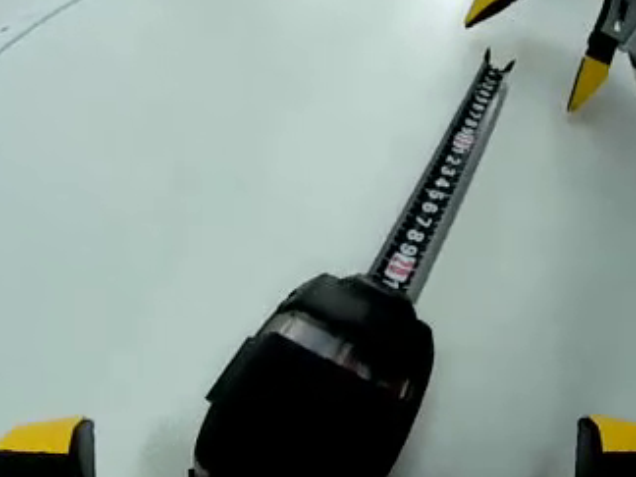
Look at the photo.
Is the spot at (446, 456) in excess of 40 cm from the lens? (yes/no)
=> no
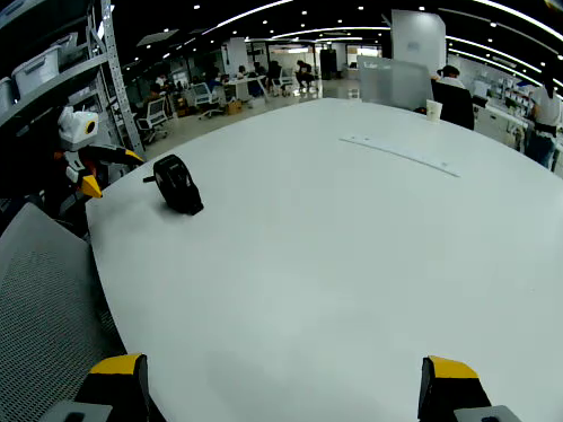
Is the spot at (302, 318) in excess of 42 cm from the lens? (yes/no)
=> no
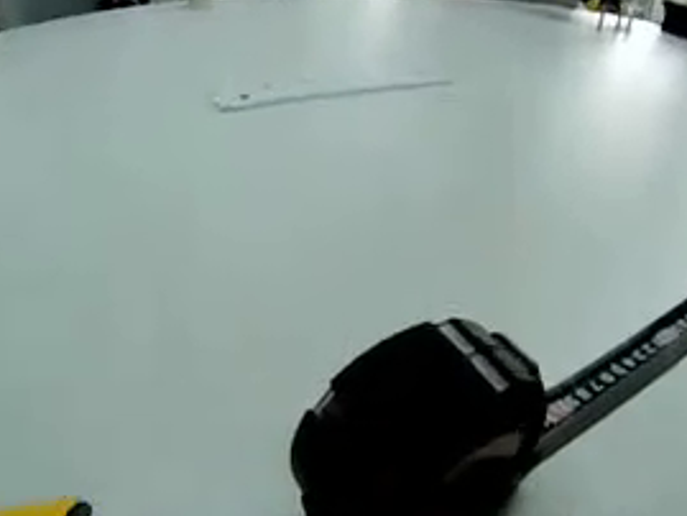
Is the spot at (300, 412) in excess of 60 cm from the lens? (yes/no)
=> no
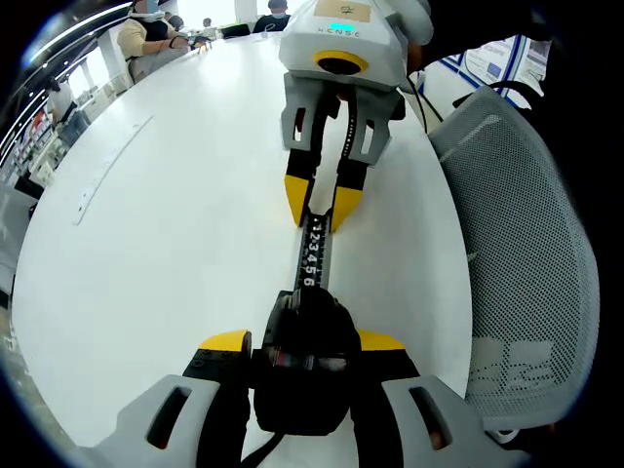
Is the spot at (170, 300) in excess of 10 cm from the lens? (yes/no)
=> yes
